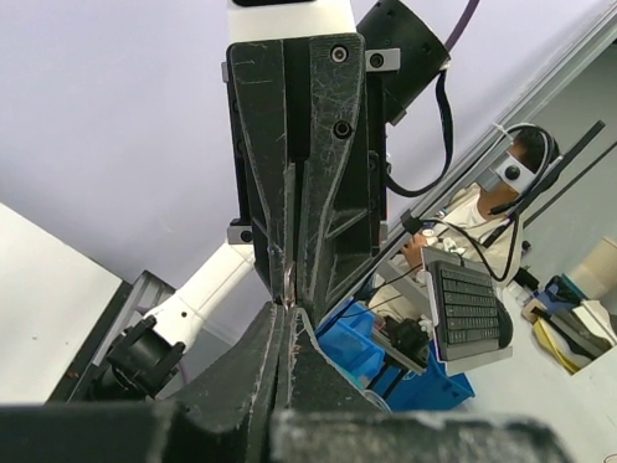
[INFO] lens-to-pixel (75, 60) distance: 0.749 m
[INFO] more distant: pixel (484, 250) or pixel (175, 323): Pixel (484, 250)
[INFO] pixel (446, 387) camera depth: 2.637 m
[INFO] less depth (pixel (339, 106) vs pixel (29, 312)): Pixel (339, 106)
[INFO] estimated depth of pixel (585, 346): 2.425 m
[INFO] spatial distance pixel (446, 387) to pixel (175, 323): 2.379 m
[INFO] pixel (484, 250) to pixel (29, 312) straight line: 0.649 m
